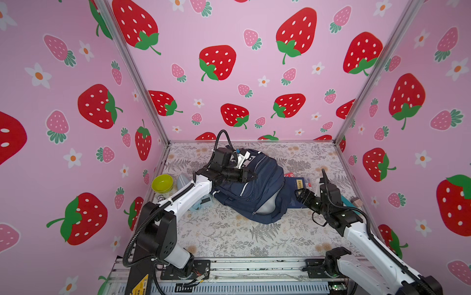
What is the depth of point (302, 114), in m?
1.119
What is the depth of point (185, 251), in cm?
62.3
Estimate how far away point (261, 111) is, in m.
1.111
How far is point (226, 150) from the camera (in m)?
0.686
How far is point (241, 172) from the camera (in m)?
0.721
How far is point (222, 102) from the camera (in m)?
1.062
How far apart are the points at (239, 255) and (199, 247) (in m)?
0.184
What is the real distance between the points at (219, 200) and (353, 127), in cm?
92.9
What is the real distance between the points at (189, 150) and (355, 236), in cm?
99.6
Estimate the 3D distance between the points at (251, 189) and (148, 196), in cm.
63.5
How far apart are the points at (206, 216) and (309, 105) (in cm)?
86.5
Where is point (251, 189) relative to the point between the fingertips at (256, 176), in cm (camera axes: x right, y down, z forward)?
-2.5, 5.7, -0.9
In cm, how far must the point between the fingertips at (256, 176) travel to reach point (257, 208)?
14.4
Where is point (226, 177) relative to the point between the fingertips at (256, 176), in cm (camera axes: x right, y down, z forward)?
-12.7, -0.5, -8.8
